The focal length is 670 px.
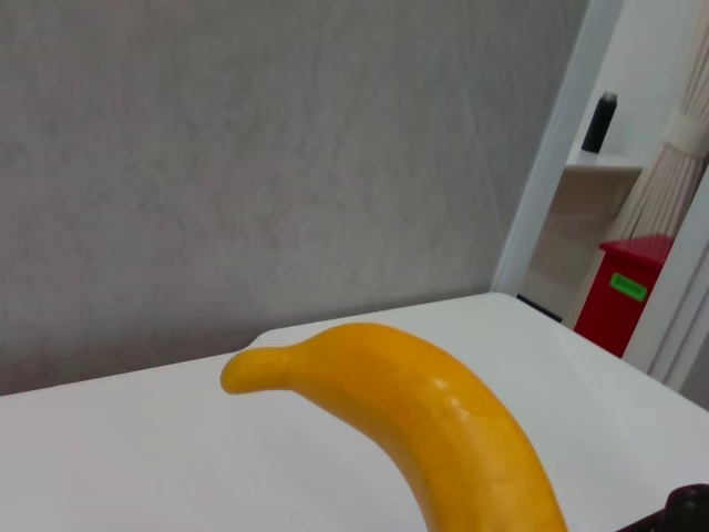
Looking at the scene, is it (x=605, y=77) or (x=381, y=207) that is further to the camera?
(x=605, y=77)

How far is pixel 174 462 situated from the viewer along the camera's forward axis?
16.30 inches

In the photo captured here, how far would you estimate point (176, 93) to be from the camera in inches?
17.67

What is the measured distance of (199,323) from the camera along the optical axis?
0.564 meters

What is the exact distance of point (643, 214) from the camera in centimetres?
199.0

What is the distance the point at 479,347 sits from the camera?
2.259 ft

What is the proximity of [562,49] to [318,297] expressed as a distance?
36.1 centimetres

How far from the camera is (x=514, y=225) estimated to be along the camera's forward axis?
813 mm

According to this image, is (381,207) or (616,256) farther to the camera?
(616,256)

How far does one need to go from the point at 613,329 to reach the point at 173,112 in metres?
1.632

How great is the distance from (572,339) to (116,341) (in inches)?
19.30

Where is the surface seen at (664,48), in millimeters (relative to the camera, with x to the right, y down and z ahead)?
(905, -631, 1947)

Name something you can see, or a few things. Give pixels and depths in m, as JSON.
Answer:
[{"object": "red bin", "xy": [619, 294], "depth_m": 1.809}, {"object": "tabletop", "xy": [133, 442], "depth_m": 0.418}]

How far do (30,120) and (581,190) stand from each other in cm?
182.0

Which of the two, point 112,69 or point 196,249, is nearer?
point 112,69

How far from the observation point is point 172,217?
49.4 cm

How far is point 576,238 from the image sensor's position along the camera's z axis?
2208mm

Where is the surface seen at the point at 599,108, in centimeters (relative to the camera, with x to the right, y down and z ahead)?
(75.1, -47.9, 202.3)
